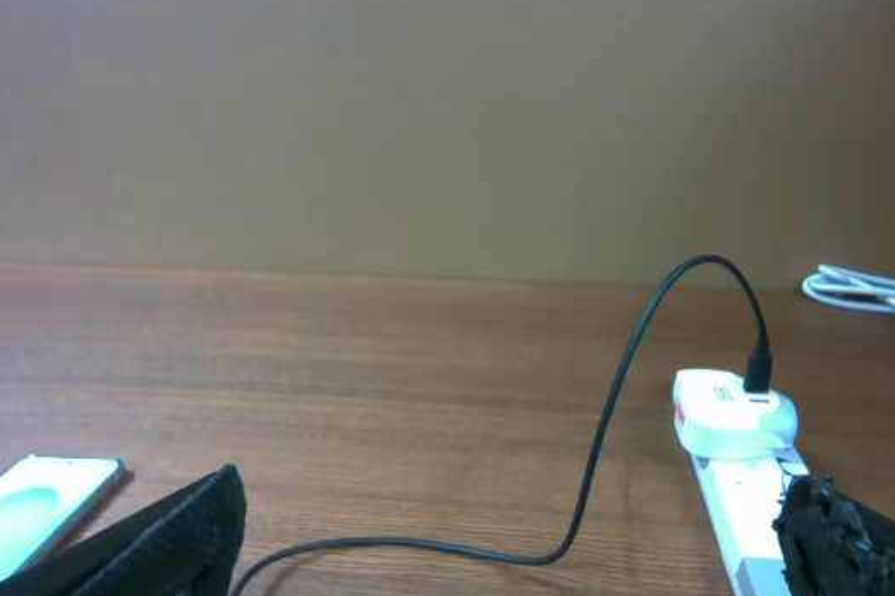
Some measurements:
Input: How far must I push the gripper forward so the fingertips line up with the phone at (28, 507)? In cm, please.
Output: roughly 16.4 centimetres
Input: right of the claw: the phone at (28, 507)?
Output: no
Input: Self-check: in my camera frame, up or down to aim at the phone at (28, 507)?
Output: down
